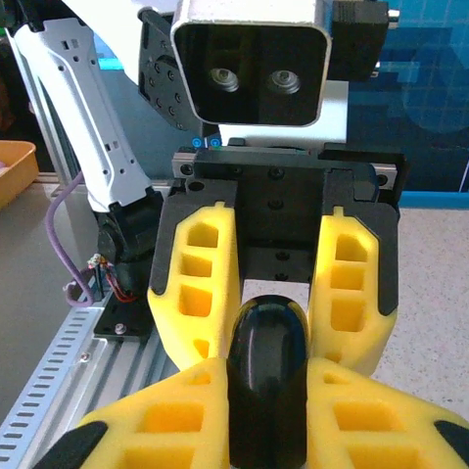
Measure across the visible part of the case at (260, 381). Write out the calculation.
True span: about 1.6 cm
Opposite edges: (228, 381), (305, 381)
Span in pixels = 305 - 228 = 77 px
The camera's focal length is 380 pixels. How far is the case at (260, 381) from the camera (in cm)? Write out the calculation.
Depth = focal length * true span / span in pixels = 380 * 1.6 / 77 = 7.9 cm
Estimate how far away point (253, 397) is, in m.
0.079
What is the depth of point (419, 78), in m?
0.671
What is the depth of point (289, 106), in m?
0.119
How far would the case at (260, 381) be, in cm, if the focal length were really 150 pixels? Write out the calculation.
Depth = focal length * true span / span in pixels = 150 * 1.6 / 77 = 3.1 cm
